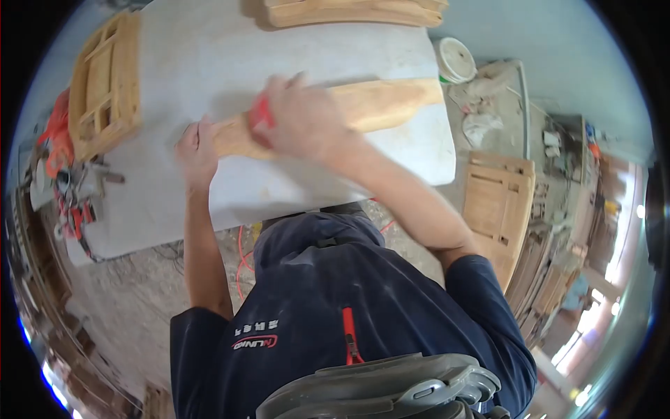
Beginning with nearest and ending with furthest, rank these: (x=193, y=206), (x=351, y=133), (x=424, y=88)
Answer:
(x=351, y=133)
(x=193, y=206)
(x=424, y=88)

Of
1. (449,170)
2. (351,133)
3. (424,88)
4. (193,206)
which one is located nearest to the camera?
(351,133)

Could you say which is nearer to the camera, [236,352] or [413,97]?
[236,352]

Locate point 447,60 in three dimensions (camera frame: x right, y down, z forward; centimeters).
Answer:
(63.3, -85.4, 83.3)

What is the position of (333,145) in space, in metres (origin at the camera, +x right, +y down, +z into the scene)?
(-0.001, -0.081, 0.241)

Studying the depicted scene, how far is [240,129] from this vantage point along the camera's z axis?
13.00 inches

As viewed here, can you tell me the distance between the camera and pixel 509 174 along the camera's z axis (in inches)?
44.33

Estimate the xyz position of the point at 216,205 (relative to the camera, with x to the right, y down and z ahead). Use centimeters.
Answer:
(-33.5, -2.7, 55.0)

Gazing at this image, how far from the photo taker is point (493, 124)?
117.9cm

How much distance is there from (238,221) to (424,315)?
22.19 inches

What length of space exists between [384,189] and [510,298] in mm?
2305

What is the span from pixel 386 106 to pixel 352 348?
0.39m

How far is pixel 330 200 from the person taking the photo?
0.66m

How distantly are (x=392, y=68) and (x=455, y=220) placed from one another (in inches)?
21.43

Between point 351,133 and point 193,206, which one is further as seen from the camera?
point 193,206

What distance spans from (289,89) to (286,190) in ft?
1.32

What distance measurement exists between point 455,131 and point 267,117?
1615mm

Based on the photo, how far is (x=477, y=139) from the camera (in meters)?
1.36

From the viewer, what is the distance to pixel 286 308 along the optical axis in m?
0.21

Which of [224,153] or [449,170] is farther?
[449,170]

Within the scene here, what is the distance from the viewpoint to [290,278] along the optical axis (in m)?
0.26

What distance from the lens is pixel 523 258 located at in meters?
1.42

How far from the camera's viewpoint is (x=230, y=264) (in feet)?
4.33
